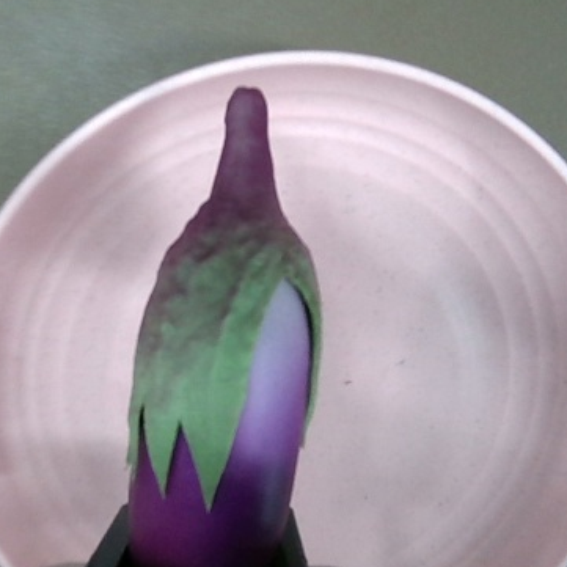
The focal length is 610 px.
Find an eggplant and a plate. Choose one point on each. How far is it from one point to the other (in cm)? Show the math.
Eggplant: pixel (226, 358), depth ≈ 10.3 cm
Plate: pixel (467, 445), depth ≈ 20.0 cm
Difference across the image ≈ 8.3 cm
Depth difference = 20.0 − 10.3 = 9.7 cm
Distance = √(difference across the image² + depth difference²) = √(8.3² + 9.7²) = 12.8 cm
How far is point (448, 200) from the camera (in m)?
0.175
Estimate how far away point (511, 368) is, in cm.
19.1
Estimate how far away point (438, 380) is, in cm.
19.4
